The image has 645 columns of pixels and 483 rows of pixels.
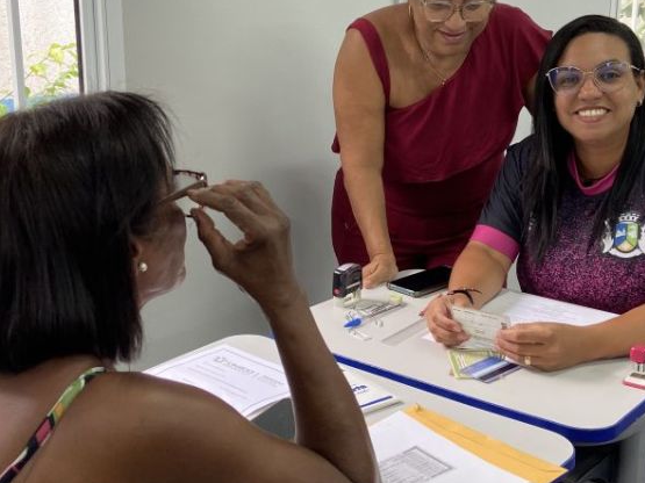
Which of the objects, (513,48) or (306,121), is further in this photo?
(306,121)

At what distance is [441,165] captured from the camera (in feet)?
7.02

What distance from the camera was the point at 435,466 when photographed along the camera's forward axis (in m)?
1.16

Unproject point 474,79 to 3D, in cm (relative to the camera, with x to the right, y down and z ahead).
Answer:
(37, -40, 210)

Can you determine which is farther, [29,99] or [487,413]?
[29,99]

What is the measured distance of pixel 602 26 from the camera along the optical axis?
70.4 inches

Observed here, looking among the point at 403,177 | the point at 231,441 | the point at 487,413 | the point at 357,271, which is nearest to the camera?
the point at 231,441

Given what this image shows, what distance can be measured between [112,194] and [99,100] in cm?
12

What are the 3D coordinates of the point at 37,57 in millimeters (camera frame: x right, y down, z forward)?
(-656, -424, 1977)

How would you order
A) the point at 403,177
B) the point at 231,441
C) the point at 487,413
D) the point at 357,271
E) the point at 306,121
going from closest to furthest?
the point at 231,441 → the point at 487,413 → the point at 357,271 → the point at 403,177 → the point at 306,121

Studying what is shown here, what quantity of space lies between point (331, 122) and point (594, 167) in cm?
103

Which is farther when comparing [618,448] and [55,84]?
[55,84]

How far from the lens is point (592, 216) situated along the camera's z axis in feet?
5.90

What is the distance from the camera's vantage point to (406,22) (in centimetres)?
211

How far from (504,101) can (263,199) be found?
1.37 metres

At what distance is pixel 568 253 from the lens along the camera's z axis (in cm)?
183

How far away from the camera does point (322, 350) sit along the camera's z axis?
963 mm

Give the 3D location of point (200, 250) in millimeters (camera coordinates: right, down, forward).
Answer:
(-328, 23, 2309)

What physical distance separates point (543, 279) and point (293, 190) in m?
0.94

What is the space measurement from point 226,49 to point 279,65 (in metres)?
0.22

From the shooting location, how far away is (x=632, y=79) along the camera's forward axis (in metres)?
1.76

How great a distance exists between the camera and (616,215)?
69.4 inches

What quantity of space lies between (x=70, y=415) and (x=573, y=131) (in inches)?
52.8
